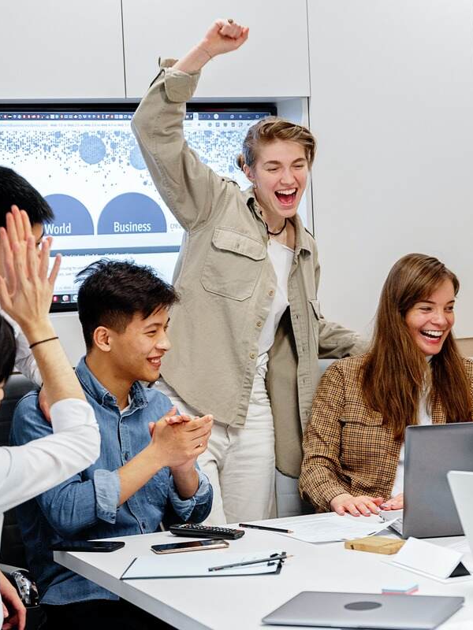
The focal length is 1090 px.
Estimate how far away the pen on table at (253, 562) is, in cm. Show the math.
Endpoints: (209, 567), (287, 557)
Actual span ≈ 16.0 cm
Span in pixels = sqrt((287 - 209)^2 + (567 - 557)^2) = 79 px
Distance = focal length * actual span / span in pixels = 1090 * 16.0 / 79 = 220.8 cm
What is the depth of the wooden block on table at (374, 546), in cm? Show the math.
Endpoints: (344, 543), (402, 546)
Actual span ≈ 12.4 cm
Span in pixels = sqrt((402 - 344)^2 + (546 - 543)^2) = 58 px
Distance = focal length * actual span / span in pixels = 1090 * 12.4 / 58 = 233.0 cm
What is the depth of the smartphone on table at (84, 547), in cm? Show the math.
Endpoints: (53, 546), (124, 546)
Actual span ≈ 15.5 cm
Span in pixels = 124 - 53 = 71 px
Distance = focal length * actual span / span in pixels = 1090 * 15.5 / 71 = 238.0 cm
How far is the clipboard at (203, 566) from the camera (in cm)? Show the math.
Endpoints: (128, 566), (284, 561)
Actual span ≈ 31.4 cm
Span in pixels = sqrt((284 - 128)^2 + (566 - 561)^2) = 156 px
Distance = focal length * actual span / span in pixels = 1090 * 31.4 / 156 = 219.4 cm
